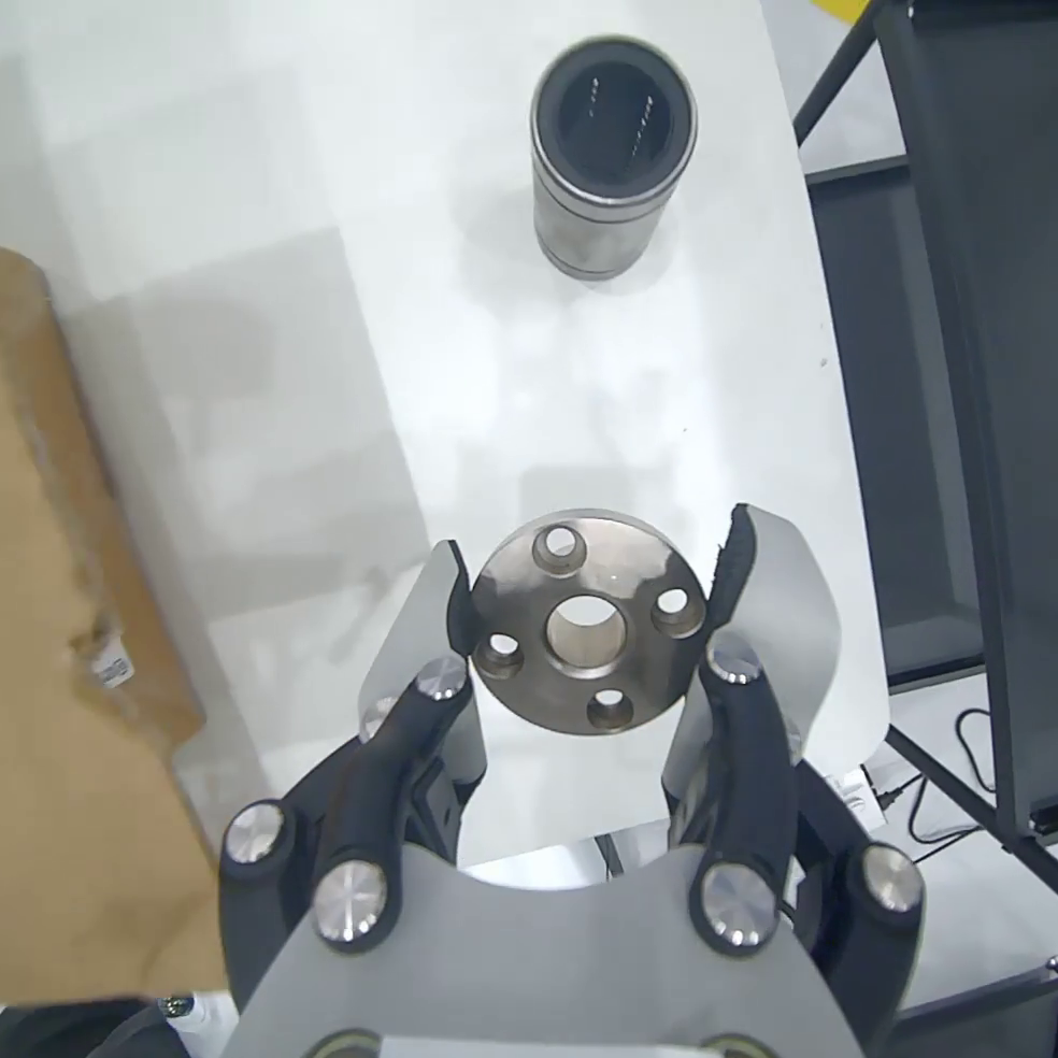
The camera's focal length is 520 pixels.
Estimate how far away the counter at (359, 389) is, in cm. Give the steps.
Physical size: about 34.6 cm
Opposite edges: (93, 418), (833, 340)
Apparent size = sqrt((833 - 93)^2 + (418 - 340)^2) = 744 px
Distance = focal length * physical size / apparent size = 520 * 34.6 / 744 = 24.2 cm
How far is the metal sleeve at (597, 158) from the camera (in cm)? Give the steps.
Physical size: about 5.0 cm
Opposite edges: (531, 158), (690, 158)
Apparent size = 690 - 531 = 159 px
Distance = focal length * physical size / apparent size = 520 * 5.0 / 159 = 16.4 cm
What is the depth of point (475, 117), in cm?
21.2
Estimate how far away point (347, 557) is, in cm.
24.4
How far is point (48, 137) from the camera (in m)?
0.21
